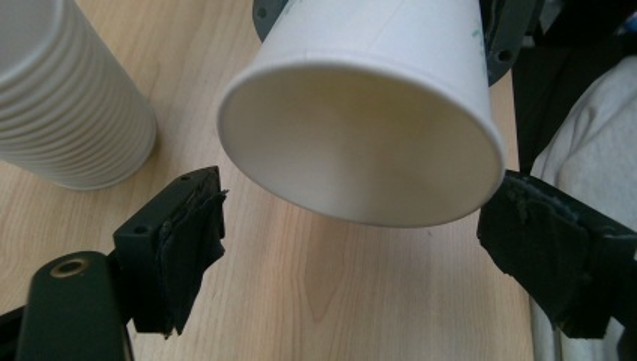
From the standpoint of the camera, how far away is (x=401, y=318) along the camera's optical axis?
0.185 meters

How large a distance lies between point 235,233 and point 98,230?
0.077 meters

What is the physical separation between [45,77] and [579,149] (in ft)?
0.956

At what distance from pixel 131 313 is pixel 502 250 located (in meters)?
0.094

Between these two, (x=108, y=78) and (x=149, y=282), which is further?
(x=108, y=78)

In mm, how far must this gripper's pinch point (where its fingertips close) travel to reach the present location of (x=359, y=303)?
101

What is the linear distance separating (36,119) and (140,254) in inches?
4.11

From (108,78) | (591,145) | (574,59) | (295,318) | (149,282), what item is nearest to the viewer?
(149,282)

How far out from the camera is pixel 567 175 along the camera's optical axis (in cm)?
21.0

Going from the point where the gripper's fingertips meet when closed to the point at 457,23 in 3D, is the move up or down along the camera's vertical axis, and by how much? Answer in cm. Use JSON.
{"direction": "up", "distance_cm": 3.6}

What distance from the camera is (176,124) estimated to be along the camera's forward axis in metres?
0.209

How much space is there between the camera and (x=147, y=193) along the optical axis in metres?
0.194

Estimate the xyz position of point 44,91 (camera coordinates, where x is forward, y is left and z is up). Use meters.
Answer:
(0.120, 0.102, 0.033)

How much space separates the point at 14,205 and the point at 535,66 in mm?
369

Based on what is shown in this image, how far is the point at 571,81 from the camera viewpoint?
0.251 meters

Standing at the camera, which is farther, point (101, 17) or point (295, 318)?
point (101, 17)

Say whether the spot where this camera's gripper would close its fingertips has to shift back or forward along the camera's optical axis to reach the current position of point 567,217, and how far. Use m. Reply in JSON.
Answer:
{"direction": "back", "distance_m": 0.041}

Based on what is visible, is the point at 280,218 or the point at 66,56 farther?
the point at 280,218

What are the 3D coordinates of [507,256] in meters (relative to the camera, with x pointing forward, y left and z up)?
(0.089, -0.052, -0.021)

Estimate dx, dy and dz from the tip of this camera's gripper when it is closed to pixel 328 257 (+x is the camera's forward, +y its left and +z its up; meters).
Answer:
(0.080, 0.004, -0.043)

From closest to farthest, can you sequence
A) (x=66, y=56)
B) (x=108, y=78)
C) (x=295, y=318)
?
1. (x=66, y=56)
2. (x=108, y=78)
3. (x=295, y=318)

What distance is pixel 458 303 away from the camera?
7.51 inches

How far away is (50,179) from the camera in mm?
178

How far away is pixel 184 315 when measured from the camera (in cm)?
7.7

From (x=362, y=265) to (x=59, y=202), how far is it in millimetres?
180

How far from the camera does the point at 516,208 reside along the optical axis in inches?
3.29

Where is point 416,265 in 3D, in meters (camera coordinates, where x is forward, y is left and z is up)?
(0.195, -0.059, -0.051)
